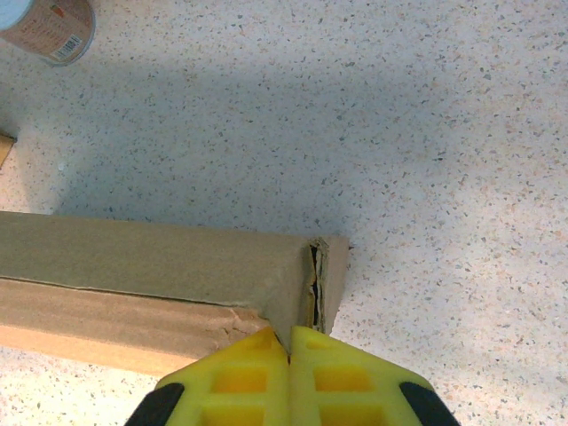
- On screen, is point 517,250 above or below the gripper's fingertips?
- Above
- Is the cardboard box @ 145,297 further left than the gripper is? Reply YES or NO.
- YES
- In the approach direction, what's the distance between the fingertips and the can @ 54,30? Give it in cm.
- 27.5 cm
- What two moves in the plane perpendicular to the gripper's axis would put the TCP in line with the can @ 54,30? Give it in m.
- Left 0.206 m, up 0.085 m
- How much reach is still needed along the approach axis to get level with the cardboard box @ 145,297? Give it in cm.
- 1.4 cm
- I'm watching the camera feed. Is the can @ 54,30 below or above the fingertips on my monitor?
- Above
